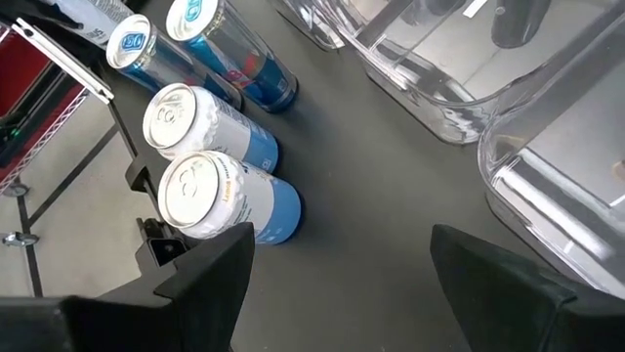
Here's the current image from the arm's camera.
- Compare the spot at pixel (479,203) with the spot at pixel (460,52): which one is closer to the camera?
- Going with the spot at pixel (479,203).
- Is the distance from the camera to the spot at pixel (184,198) smaller than the distance from the camera to the spot at pixel (260,114)? Answer yes or no.
- Yes.
- The spot at pixel (290,218) is how far from the camera? A rough figure will do.
- Around 295 mm.
- distance from camera to the spot at pixel (596,129)? A rough figure will do.
- About 233 mm.
- In the actual world, the spot at pixel (460,52) is how far from the spot at pixel (479,203)? A rough figure will do.
- Straight line: 142 mm.
- Work out how far the spot at pixel (290,218) is from the spot at pixel (235,142). A rough figure will do.
- Around 85 mm.
- the depth at the spot at pixel (235,142)? A rough figure will do.
- Close to 273 mm.
